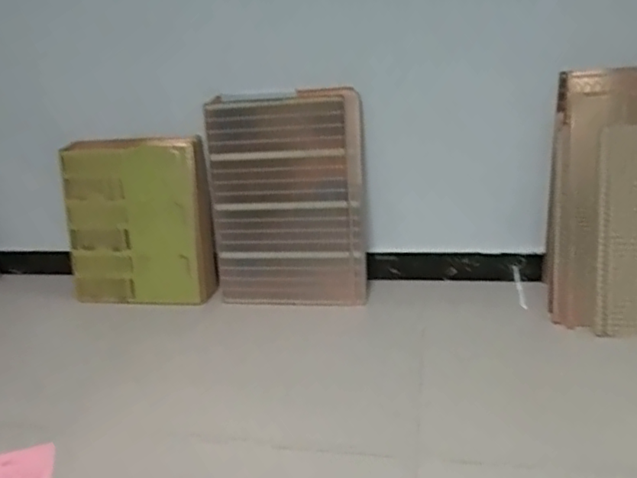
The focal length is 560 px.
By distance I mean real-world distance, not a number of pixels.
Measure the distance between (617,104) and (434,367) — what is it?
0.798 metres

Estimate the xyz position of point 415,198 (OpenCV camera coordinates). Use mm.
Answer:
(389, -160, 2244)

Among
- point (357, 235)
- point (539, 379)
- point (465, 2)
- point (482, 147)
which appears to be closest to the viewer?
point (539, 379)

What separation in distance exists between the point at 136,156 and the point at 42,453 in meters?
1.210

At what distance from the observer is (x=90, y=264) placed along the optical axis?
6.052ft

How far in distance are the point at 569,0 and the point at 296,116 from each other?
1.041m

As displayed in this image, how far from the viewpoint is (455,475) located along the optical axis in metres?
1.055

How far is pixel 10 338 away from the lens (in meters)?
1.757

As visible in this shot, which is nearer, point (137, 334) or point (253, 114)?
point (253, 114)

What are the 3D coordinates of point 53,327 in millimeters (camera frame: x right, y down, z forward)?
(-832, 279, 1758)

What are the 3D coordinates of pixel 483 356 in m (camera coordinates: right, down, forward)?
(0.442, 0.313, 1.500)

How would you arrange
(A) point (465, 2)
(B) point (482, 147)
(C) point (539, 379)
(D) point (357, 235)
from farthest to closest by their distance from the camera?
1. (B) point (482, 147)
2. (A) point (465, 2)
3. (D) point (357, 235)
4. (C) point (539, 379)

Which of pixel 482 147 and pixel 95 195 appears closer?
pixel 95 195

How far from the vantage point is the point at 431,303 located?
161.3 cm

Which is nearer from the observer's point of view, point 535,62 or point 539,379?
point 539,379

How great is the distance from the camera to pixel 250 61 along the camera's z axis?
1.768 meters

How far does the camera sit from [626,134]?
129.8cm

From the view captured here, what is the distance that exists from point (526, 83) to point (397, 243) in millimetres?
763

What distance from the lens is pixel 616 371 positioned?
136.6 cm

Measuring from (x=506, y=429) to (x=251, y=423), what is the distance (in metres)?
0.726

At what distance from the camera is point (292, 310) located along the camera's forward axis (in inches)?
66.42

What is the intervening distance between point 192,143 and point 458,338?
0.944m

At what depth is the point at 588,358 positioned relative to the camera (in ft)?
4.609
